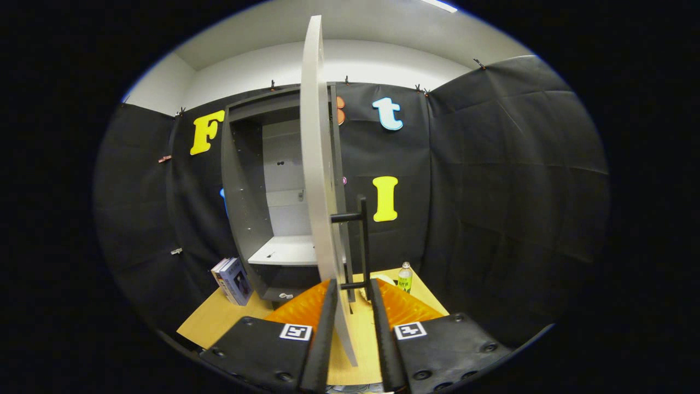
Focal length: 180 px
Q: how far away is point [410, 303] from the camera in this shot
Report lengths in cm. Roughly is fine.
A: That's 10 cm.
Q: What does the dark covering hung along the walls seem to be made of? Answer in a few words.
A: black fabric
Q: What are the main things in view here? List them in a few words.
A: open cabinet, table, books, bottle, wall letters, gripper
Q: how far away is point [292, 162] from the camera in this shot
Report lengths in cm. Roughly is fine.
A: Its depth is about 72 cm.
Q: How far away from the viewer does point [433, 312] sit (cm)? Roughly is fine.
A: Approximately 8 cm.
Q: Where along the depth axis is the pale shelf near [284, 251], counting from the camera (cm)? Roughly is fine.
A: About 60 cm.
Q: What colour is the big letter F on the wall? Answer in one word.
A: Yellow
